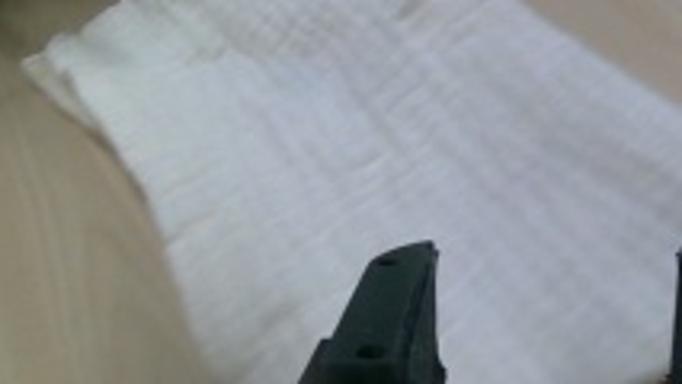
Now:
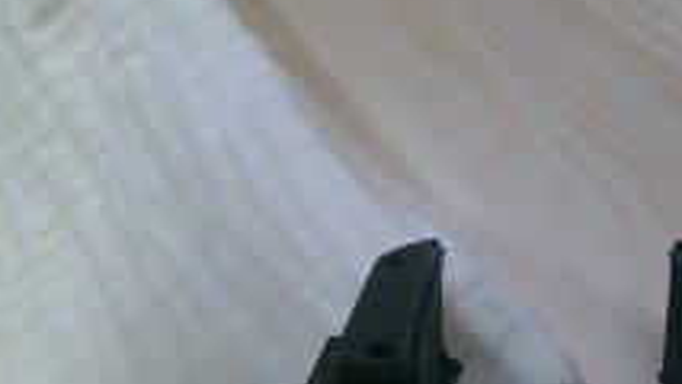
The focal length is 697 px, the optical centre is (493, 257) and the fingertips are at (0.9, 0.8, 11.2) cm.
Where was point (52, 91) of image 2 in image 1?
[414, 59]
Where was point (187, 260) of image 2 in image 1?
[534, 149]
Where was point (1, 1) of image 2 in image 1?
[368, 7]
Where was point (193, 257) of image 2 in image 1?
[539, 145]
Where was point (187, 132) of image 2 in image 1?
[527, 74]
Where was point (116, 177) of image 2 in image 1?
[469, 109]
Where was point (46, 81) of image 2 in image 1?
[409, 53]
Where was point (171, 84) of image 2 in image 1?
[506, 50]
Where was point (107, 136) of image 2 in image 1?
[457, 86]
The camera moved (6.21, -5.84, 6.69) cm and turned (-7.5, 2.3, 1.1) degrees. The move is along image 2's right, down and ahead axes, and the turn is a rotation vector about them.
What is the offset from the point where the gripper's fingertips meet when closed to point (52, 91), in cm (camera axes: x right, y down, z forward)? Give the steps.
Match in image 1: (414, 59)
Lens distortion: small
Corrected for the turn = (414, 59) rotated by (7.5, -2.3, -1.1) degrees = (376, -44)
Parallax in x = 376 - 52 = 324 px
Pixels from centre = 376 - 493 = -117 px
Depth = (focal length * move right - pixels from centre * move ahead) / parallax = (697 * 6.21 - (-117) * 6.69) / 324 = (4328.37 - (-782.73)) / 324 = 5111.1 / 324 = 15.8 cm
Right of the camera = (x - centre x) * depth / focal length = (52 - 493) * 15.8 / 697 = -10.0 cm
Down from the camera = (y - centre y) * depth / focal length = (91 - 257) * 15.8 / 697 = -3.8 cm
From the fingertips = (right, down, depth) - fingertips = (-10.0, -3.8, 15.8) - (0.9, 0.8, 11.2) = (-10.9, -4.6, 4.6) cm
Would closing now pinch that exact spot? no
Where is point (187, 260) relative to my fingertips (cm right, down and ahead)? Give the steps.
Match in image 1: (534, 149)
Lens distortion: small
Corrected for the turn = (534, 149) rotated by (7.5, -2.3, -1.1) degrees = (504, 53)
Parallax in x = 504 - 187 = 317 px
Pixels from centre = 504 - 493 = 11 px
Depth = (focal length * move right - pixels from centre * move ahead) / parallax = (697 * 6.21 - 11 * 6.69) / 317 = (4328.37 - 73.59) / 317 = 4254.78 / 317 = 13.4 cm
Right of the camera = (x - centre x) * depth / focal length = (187 - 493) * 13.4 / 697 = -5.9 cm
Down from the camera = (y - centre y) * depth / focal length = (260 - 257) * 13.4 / 697 = 0.1 cm
From the fingertips = (right, down, depth) - fingertips = (-5.9, 0.1, 13.4) - (0.9, 0.8, 11.2) = (-6.8, -0.7, 2.2) cm
Would closing now pinch that exact spot? no
